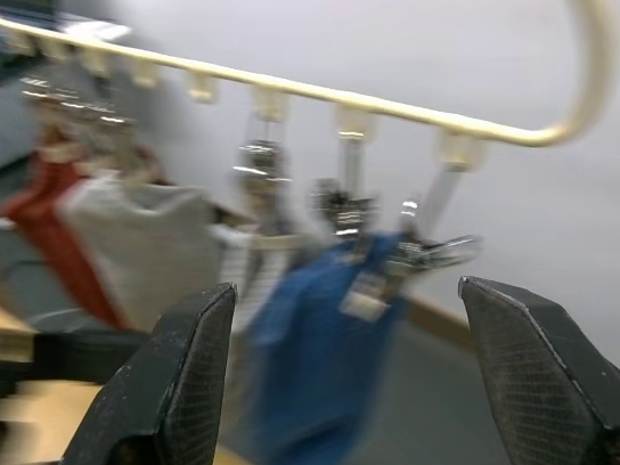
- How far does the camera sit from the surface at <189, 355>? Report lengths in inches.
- approx. 2.7 inches
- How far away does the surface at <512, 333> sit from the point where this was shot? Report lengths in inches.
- approx. 3.1 inches
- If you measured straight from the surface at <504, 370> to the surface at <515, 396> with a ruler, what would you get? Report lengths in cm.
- approx. 0.6 centimetres
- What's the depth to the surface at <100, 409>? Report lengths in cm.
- approx. 6.3 centimetres
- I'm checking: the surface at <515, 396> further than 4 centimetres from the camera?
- yes
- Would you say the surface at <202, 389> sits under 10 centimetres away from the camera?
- yes
